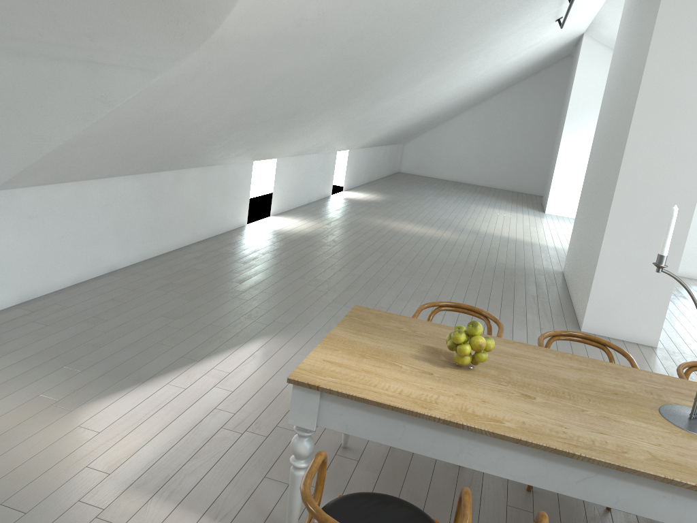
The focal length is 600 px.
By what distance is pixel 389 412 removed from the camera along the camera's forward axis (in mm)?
2265

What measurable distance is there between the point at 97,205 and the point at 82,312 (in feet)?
3.67

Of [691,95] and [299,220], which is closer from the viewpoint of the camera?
[691,95]

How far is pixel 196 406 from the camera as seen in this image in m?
3.56

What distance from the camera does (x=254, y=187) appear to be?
23.1 m

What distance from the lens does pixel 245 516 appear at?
2695 mm

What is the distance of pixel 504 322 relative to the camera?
590 cm

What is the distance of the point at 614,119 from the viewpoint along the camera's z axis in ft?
21.6

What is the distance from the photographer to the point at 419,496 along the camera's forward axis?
3020 millimetres

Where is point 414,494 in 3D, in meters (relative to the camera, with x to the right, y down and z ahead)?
(0.33, 1.26, 3.03)

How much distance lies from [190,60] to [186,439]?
2212 mm

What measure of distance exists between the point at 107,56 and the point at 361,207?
792cm

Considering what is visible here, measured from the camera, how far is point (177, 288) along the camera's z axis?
5.53 metres

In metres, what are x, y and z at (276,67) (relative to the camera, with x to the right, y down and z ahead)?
(-0.56, -1.36, 4.67)

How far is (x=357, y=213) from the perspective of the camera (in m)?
10.7

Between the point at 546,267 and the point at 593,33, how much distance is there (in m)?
7.03

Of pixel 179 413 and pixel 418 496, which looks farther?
pixel 179 413

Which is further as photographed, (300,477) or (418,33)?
(418,33)

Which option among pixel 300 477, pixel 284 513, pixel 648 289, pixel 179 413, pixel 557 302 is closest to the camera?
pixel 300 477

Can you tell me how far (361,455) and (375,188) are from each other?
452 inches

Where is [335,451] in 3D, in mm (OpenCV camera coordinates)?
(-73, 1137, 3303)

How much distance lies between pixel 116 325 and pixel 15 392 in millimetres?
1127

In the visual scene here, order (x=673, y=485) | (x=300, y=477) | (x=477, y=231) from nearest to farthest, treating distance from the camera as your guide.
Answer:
(x=673, y=485) < (x=300, y=477) < (x=477, y=231)
